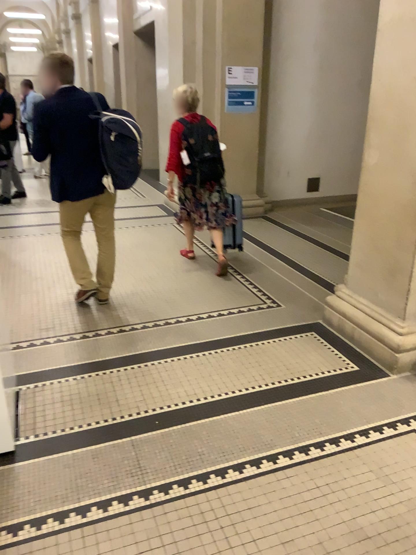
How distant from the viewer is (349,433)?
2.17m

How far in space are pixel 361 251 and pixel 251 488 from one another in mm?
1617

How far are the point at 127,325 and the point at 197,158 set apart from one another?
152 cm

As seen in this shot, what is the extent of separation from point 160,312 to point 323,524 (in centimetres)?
196

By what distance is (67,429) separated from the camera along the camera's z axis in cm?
218

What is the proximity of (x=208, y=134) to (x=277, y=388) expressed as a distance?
2.24 meters

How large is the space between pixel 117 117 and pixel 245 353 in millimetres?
1689

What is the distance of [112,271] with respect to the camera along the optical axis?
3512 mm

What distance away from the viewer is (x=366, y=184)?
278 centimetres

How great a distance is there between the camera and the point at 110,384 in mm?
2539

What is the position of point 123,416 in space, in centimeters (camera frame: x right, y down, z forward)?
(-42, 69, 228)

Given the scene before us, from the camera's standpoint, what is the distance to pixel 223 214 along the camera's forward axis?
13.4 feet

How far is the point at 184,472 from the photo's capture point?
76.3 inches

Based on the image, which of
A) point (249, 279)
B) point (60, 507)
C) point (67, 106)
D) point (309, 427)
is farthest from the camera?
point (249, 279)

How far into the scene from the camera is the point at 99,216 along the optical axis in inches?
133

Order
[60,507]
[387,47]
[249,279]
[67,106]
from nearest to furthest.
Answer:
[60,507], [387,47], [67,106], [249,279]

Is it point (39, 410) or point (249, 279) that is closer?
point (39, 410)

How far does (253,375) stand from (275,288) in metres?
1.31

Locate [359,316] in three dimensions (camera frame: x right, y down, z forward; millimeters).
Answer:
(948, 256, 2908)

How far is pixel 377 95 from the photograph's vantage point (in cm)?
260

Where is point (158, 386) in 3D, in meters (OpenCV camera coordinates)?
(-0.28, 0.60, 2.53)

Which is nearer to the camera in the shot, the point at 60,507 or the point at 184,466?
the point at 60,507

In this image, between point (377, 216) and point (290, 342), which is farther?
point (290, 342)
